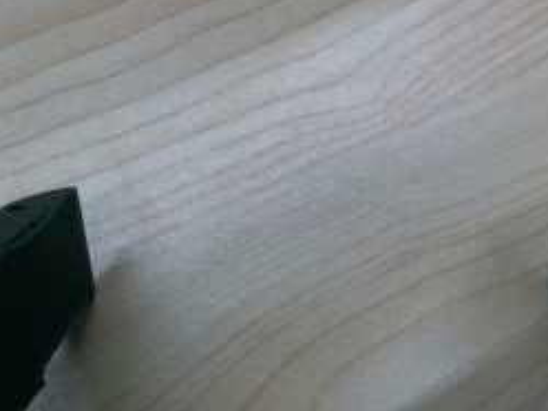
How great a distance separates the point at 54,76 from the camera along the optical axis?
11.6 cm

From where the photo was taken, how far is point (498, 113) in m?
0.111

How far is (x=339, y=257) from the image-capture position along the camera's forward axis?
0.321 feet

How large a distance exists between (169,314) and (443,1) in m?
0.104

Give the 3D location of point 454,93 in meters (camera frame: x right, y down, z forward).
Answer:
(0.043, -0.026, 0.113)

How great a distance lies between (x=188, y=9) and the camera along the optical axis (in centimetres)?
12.4

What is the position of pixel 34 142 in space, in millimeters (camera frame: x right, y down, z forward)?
(-53, -14, 109)

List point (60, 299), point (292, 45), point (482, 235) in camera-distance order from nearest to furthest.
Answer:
point (60, 299)
point (482, 235)
point (292, 45)

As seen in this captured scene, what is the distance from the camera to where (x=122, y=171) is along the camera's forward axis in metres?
0.106

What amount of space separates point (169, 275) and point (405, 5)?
90 mm

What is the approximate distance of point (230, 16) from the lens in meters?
0.123

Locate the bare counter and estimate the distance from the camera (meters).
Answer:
(286, 120), 0.111 meters

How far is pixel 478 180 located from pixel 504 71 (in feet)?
0.103

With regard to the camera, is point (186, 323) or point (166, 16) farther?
point (166, 16)

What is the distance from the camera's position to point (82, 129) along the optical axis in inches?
4.34

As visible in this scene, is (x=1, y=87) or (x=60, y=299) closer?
(x=60, y=299)

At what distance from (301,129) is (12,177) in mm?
64

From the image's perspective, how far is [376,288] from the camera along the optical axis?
95 millimetres
